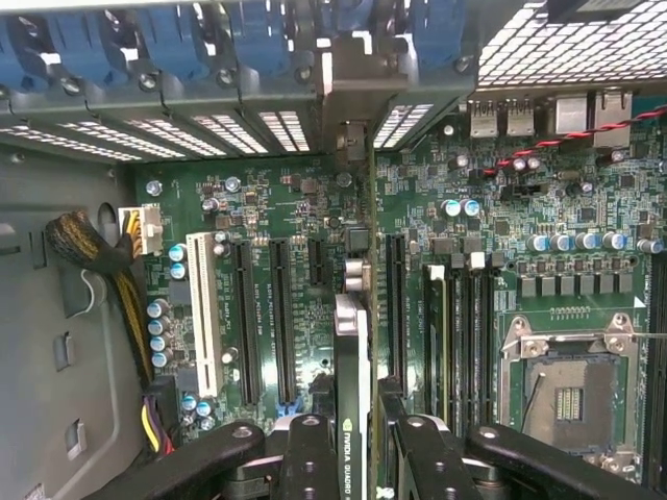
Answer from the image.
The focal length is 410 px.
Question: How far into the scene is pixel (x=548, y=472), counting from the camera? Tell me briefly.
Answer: The distance between the lens and pixel (x=548, y=472) is 85 millimetres.

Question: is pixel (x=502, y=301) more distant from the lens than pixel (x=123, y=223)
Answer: yes

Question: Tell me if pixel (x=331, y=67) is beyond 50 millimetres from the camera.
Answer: yes

